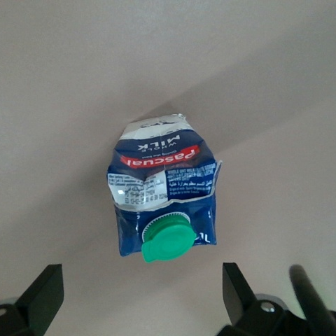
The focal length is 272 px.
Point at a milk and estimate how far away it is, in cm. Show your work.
Pixel: (163, 189)
Opposite edges: (112, 197), (216, 179)
Span in pixels = sqrt((216 - 112)**2 + (197 - 179)**2) = 106 px
Real span ~ 6.2 cm
Distance from the camera = focal length * real span / span in pixels = 272 * 6.2 / 106 = 15.9 cm
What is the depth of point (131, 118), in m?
0.34
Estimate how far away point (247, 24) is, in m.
0.30
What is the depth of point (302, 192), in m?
0.39
